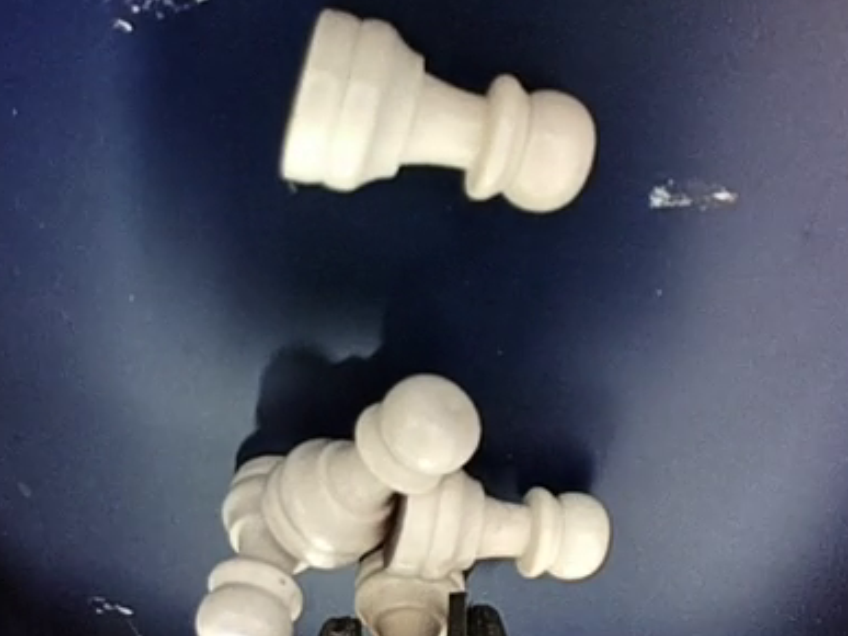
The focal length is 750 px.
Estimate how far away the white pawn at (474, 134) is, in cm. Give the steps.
Physical size ≈ 2.7 cm
Opposite edges: (295, 92), (592, 162)
Apparent size = sqrt((592 - 295)^2 + (162 - 92)^2) = 305 px
Depth = focal length * physical size / apparent size = 750 * 2.7 / 305 = 6.6 cm
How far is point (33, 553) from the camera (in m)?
0.12
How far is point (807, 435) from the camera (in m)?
0.09
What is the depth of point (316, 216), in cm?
8.2
